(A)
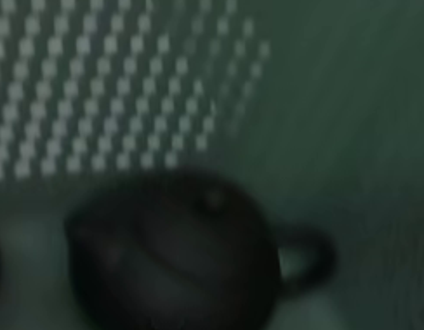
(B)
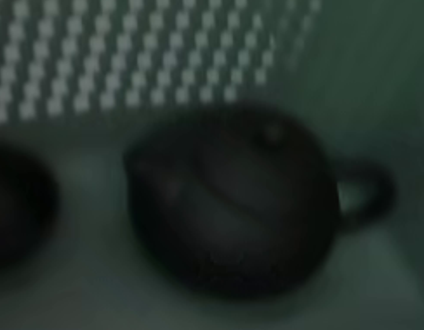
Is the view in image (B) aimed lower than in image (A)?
yes
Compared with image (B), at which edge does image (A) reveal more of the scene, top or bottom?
top
